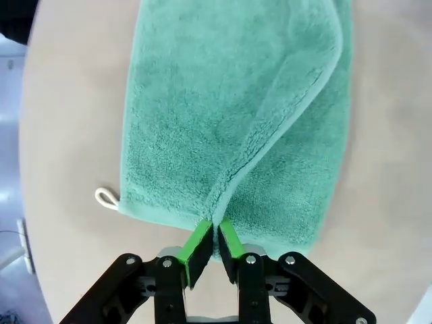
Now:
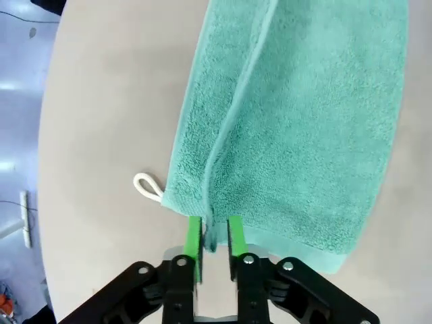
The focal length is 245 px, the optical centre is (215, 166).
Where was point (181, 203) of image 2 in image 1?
[134, 209]
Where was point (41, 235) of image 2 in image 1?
[32, 252]
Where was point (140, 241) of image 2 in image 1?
[109, 245]
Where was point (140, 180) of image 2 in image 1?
[100, 194]
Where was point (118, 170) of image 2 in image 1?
[83, 187]
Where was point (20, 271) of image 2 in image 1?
[26, 297]
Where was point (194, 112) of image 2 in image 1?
[132, 132]
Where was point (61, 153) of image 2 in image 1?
[39, 178]
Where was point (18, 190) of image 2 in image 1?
[15, 218]
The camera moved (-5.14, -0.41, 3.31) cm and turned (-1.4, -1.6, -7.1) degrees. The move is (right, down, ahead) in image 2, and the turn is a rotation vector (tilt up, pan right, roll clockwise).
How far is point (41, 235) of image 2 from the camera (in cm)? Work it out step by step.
Same point in image 1: (32, 252)
Lens distortion: too large to triangulate
Estimated depth ≈ 26.0 cm
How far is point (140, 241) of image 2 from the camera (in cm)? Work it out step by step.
Same point in image 1: (109, 245)
Lens distortion: too large to triangulate
Estimated depth ≈ 22.8 cm
